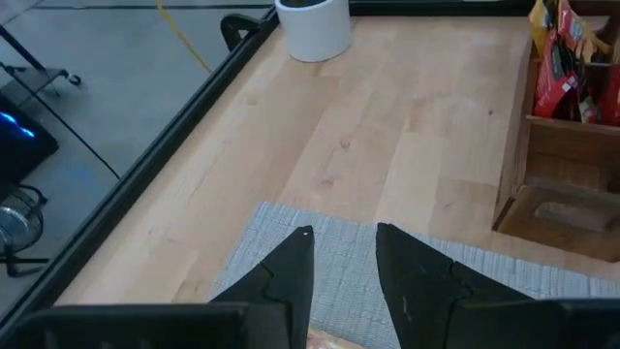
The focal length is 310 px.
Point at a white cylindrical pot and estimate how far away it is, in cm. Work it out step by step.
Location: (312, 28)
Endpoints: (285, 31), (351, 31)
Size in pixels = 351 - 285 = 66 px
True size: about 8.9 cm
Distance from the camera = focal length * true size / size in pixels = 310 * 8.9 / 66 = 41.8 cm
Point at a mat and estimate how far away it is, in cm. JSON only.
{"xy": [339, 253], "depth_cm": 25.8}
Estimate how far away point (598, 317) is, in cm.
3.4
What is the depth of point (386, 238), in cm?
9.2
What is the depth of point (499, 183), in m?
0.259
